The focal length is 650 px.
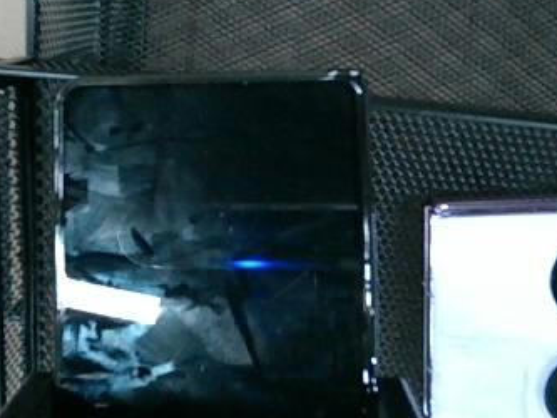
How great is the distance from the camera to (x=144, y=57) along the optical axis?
0.33m

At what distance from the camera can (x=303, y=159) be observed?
136 mm

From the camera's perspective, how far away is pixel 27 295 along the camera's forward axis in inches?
8.71

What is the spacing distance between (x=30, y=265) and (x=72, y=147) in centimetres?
9.5

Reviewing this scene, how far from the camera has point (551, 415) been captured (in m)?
0.21

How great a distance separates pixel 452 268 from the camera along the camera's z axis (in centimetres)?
20.1

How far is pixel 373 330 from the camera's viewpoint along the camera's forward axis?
139 mm

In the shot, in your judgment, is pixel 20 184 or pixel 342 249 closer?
pixel 342 249

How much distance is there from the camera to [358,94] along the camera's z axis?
0.443 ft

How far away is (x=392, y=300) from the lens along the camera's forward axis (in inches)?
8.89

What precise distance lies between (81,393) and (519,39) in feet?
0.88

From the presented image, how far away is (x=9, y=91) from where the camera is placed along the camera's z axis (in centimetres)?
18.9

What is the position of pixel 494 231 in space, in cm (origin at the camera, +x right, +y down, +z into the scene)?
(6.5, 0.7, 19.6)

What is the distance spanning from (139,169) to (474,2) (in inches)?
9.16

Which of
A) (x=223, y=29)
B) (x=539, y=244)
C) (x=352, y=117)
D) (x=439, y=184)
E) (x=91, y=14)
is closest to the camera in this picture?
(x=352, y=117)

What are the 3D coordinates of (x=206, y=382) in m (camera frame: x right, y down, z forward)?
(-0.015, 0.037, 0.140)

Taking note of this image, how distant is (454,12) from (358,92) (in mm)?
204

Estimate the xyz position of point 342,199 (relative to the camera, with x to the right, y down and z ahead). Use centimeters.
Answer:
(1.3, -0.2, 13.7)

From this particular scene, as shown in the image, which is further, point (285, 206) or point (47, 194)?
point (47, 194)

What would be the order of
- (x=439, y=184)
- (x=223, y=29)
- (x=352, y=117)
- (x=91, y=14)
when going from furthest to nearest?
(x=223, y=29), (x=91, y=14), (x=439, y=184), (x=352, y=117)

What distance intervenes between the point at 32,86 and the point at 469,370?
162 mm

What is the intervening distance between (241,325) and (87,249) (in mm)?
37

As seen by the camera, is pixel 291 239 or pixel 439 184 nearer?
pixel 291 239
